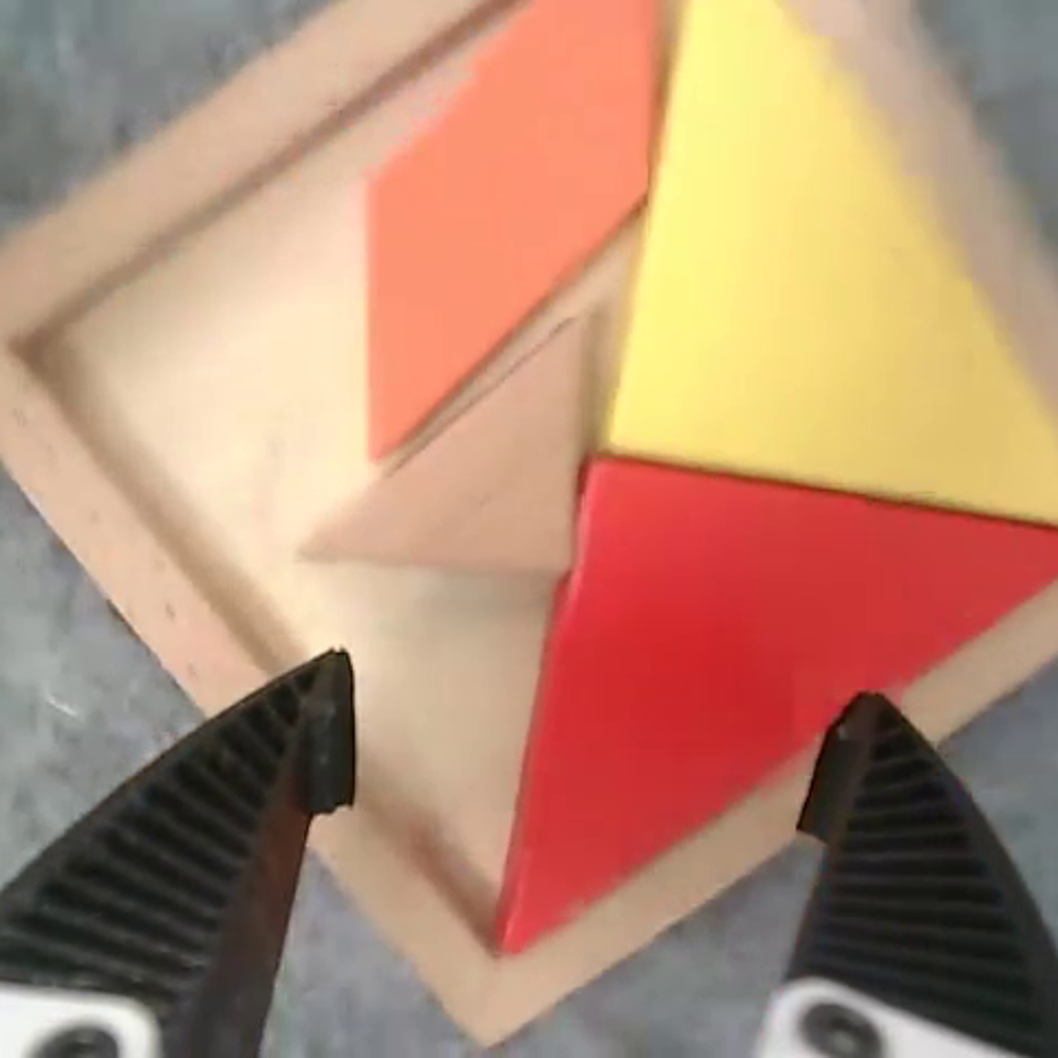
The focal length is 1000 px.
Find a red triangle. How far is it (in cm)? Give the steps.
Position in the image: (739, 664)
Endpoints: (602, 458), (802, 749)
Apparent span = √((802 - 602)² + (749 - 458)²) = 353 px
True span ≈ 4.8 cm
Depth = focal length × true span / apparent span = 1000 × 4.8 / 353 = 13.6 cm
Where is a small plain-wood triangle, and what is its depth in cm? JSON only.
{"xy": [474, 497], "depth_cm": 13.1}
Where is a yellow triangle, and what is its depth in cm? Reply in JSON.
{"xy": [805, 289], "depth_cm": 12.7}
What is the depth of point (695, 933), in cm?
14.8
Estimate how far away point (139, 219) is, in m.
0.130
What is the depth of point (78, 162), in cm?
13.0
